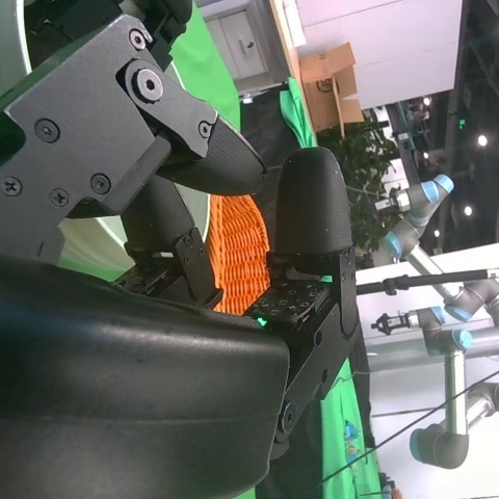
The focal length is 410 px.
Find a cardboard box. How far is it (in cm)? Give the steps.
Position in the image: (326, 73)
Endpoints: (325, 53), (337, 124)
Size in pixels = √((337 - 325)² + (124 - 53)²) = 72 px
Real size ≈ 45.4 cm
Distance from the camera = focal length · real size / size in pixels = 410 · 45.4 / 72 = 258.5 cm
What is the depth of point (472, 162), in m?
6.104
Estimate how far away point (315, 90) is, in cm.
255.7
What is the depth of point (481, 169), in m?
6.068
